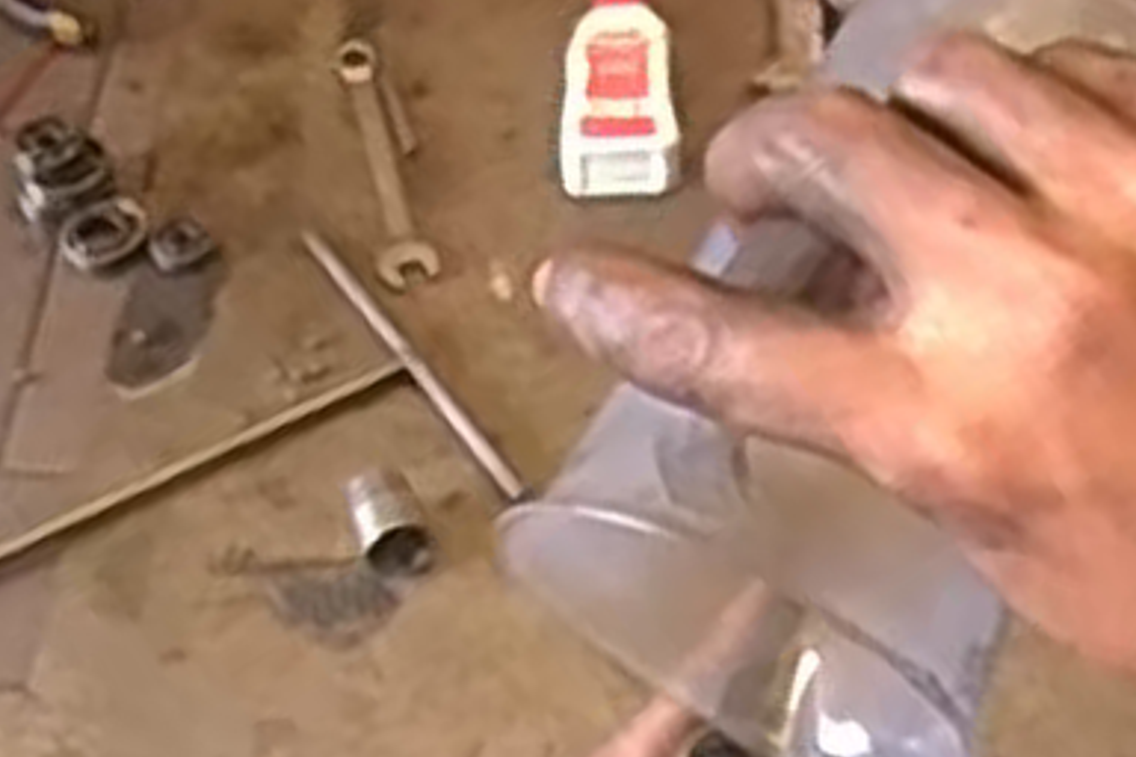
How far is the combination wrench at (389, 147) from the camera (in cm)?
113.5
